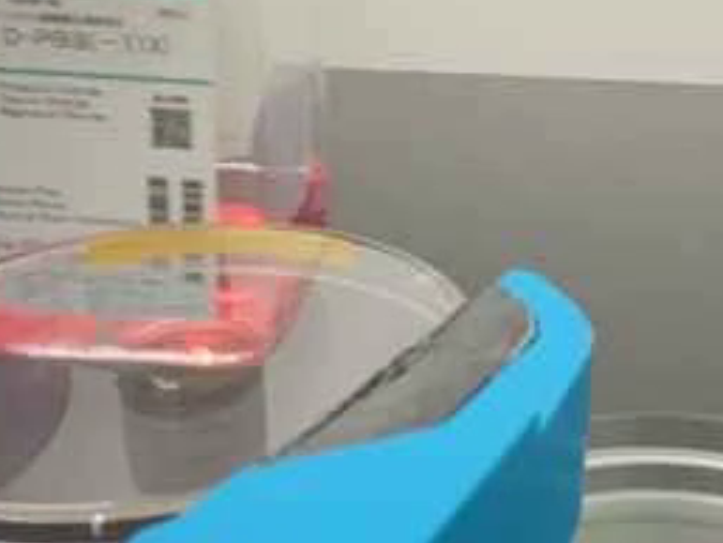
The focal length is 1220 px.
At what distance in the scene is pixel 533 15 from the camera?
1.082 metres

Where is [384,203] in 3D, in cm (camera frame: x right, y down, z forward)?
(0.8, -2.4, 44.5)

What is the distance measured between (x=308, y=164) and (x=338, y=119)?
245mm

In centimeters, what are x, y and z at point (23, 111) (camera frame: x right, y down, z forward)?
(-7.6, -3.7, 29.3)

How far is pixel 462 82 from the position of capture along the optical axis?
26.09 inches

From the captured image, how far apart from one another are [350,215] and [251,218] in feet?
0.437

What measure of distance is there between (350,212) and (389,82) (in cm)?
24.0

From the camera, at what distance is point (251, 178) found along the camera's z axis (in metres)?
0.298

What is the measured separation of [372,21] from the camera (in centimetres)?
112.0

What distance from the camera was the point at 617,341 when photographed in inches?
12.73

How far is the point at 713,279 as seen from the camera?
367 millimetres

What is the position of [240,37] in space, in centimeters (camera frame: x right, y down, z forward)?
(-2.7, -5.4, 28.5)

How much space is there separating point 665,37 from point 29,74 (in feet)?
2.823

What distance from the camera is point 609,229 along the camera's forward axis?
1.363ft

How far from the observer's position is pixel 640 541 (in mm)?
229

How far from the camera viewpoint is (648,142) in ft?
1.744
